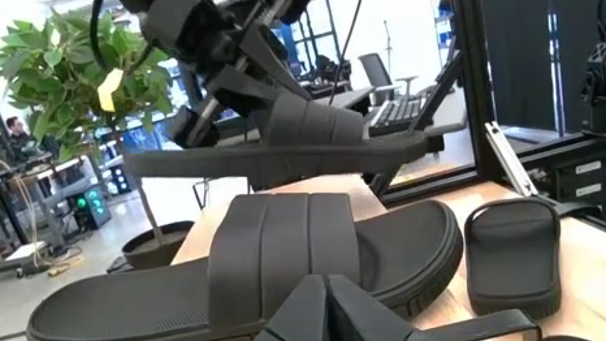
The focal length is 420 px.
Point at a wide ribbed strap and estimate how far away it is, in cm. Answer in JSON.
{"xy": [286, 238], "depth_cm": 20.7}
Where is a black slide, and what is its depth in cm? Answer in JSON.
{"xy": [165, 319], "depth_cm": 22.2}
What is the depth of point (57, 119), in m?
0.54
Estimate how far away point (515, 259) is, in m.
0.46
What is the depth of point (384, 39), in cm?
404.1
